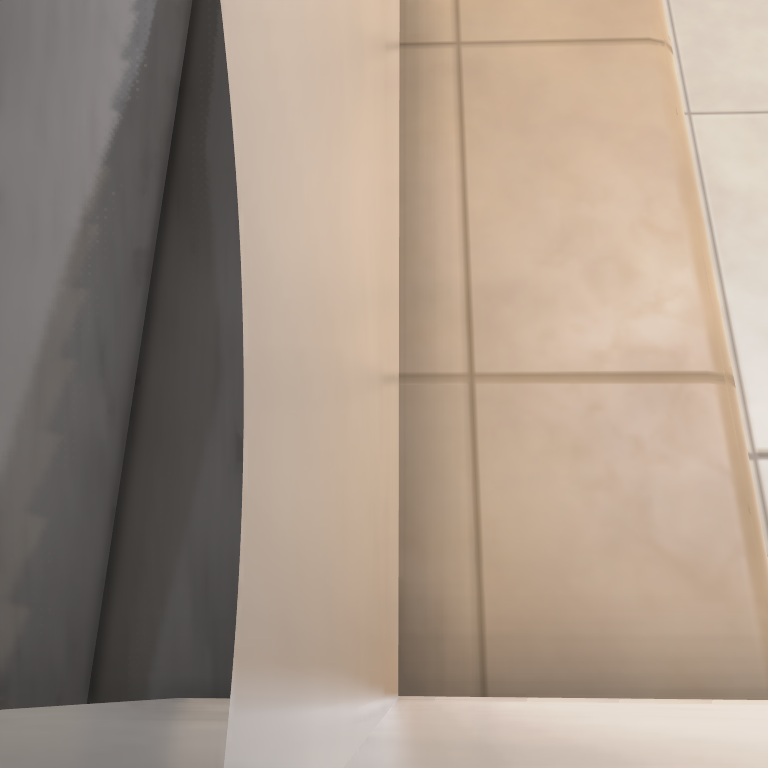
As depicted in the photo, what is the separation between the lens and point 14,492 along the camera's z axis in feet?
0.632

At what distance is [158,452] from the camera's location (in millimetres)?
267

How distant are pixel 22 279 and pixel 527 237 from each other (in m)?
0.265

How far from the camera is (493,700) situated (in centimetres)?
24.4

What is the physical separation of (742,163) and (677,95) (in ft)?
1.394

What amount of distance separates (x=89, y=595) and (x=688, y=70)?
34.14 inches

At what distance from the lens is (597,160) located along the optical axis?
0.407 m

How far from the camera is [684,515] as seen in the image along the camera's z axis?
33.1cm

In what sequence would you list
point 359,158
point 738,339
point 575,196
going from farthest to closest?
point 738,339, point 575,196, point 359,158

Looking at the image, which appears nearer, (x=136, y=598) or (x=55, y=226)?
(x=55, y=226)

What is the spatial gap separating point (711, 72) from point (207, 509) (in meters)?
0.834

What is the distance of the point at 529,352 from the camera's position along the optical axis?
1.195 ft

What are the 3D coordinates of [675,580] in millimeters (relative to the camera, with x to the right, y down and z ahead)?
(128, 86, 320)

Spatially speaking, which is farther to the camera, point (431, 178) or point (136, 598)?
point (431, 178)

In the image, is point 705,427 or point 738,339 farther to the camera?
point 738,339

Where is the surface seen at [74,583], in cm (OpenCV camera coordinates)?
(-9.6, 6.2, 22.7)

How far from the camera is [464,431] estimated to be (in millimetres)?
350

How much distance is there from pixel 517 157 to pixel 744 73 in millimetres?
592

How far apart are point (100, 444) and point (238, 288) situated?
8.3cm

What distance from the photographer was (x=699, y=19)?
871 mm

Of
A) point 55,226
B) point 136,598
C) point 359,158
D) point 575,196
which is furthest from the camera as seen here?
point 575,196

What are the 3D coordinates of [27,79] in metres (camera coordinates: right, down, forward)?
(-0.098, -0.084, 0.200)

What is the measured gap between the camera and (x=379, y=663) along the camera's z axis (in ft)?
0.343
